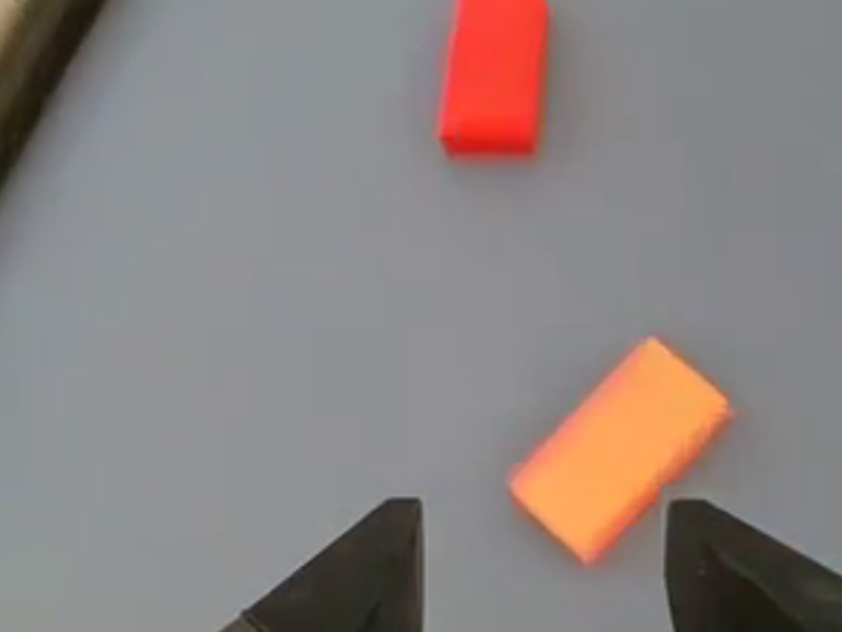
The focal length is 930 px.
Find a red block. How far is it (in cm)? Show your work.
Position in the image: (489, 96)
Edges: (450, 65), (542, 73)
Apparent size = √((542 - 450)² + (73 - 65)²) = 92 px
True size ≈ 3.1 cm
Distance from the camera = focal length × true size / apparent size = 930 × 3.1 / 92 = 31.3 cm
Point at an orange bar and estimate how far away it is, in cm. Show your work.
Position in the image: (630, 438)
Edges: (547, 525), (693, 371)
Apparent size = √((693 - 547)² + (525 - 371)²) = 212 px
True size ≈ 6.0 cm
Distance from the camera = focal length × true size / apparent size = 930 × 6.0 / 212 = 26.3 cm
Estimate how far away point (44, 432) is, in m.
0.307
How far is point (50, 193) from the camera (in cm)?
34.0
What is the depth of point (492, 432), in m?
0.282
